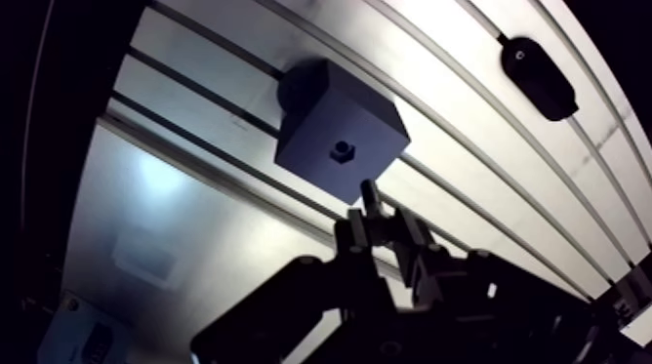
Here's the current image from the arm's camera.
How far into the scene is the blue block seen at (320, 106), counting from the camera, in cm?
Around 25.6 cm.
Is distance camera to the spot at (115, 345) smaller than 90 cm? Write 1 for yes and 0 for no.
1
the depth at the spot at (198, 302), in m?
Around 0.479 m.
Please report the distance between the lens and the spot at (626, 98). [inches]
Around 12.6 in.
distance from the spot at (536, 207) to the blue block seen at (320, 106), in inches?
Around 12.7 in.
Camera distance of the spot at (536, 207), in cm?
Around 41.4 cm.
